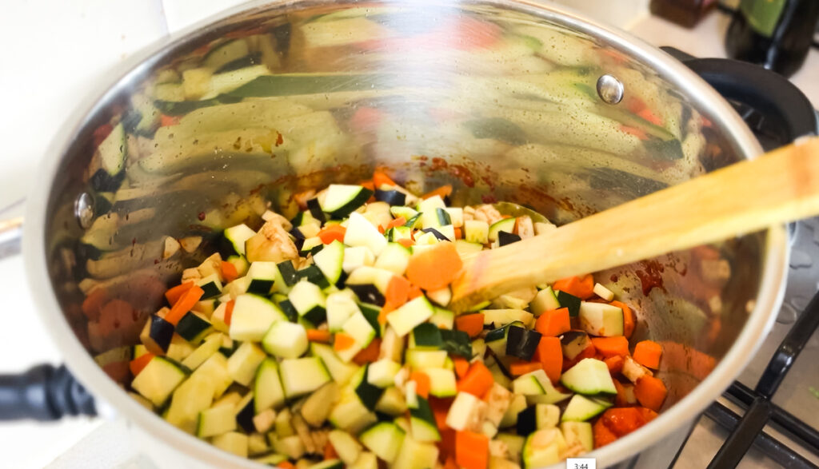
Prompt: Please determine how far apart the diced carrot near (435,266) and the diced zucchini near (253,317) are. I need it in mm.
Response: 72 mm.

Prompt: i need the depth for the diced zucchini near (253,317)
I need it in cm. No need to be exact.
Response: 35 cm.

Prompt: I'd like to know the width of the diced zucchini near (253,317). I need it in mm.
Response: 18 mm.

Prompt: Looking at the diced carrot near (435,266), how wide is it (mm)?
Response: 22 mm.

